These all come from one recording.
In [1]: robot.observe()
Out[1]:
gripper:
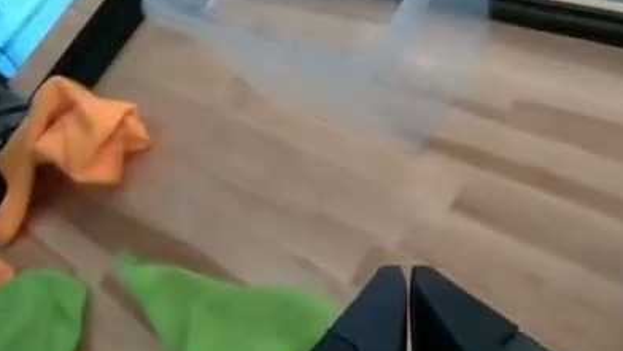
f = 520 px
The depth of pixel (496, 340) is 69 mm.
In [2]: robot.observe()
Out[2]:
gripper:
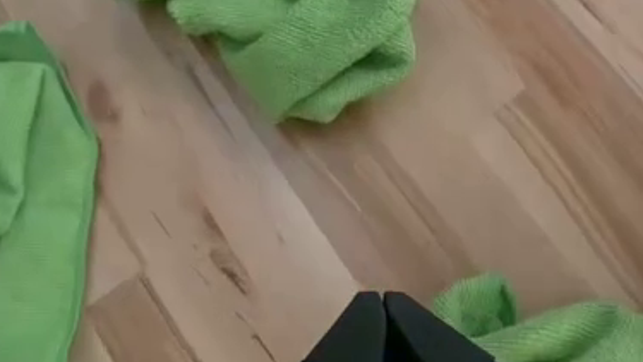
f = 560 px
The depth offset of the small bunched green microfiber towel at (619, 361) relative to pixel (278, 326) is -76 mm.
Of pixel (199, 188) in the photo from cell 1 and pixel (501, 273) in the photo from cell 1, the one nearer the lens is pixel (501, 273) in the photo from cell 1.
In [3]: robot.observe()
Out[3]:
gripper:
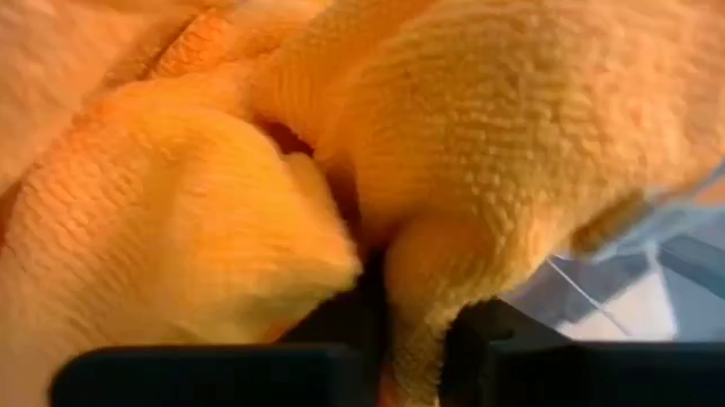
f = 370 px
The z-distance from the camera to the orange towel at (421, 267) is 71 mm.
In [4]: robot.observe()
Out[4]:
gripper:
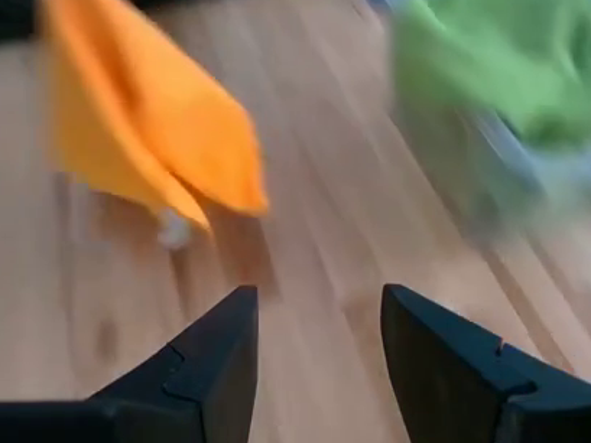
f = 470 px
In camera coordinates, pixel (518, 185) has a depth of 339 mm.
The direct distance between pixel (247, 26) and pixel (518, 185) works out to 407 mm.
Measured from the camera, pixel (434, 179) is 453 mm away.
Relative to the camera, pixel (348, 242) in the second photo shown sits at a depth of 282 mm.
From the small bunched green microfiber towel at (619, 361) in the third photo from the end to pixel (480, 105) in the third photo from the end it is 139 mm.
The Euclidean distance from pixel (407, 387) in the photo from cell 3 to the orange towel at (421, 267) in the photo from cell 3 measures 26 mm.
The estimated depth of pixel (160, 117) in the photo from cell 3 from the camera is 89 mm.
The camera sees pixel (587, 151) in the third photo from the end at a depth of 268 mm.
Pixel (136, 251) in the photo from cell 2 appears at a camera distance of 307 mm.
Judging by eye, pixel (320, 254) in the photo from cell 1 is 445 mm from the camera.
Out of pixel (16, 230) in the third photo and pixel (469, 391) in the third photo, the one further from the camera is pixel (16, 230) in the third photo.
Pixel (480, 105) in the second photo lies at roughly 286 mm from the camera.
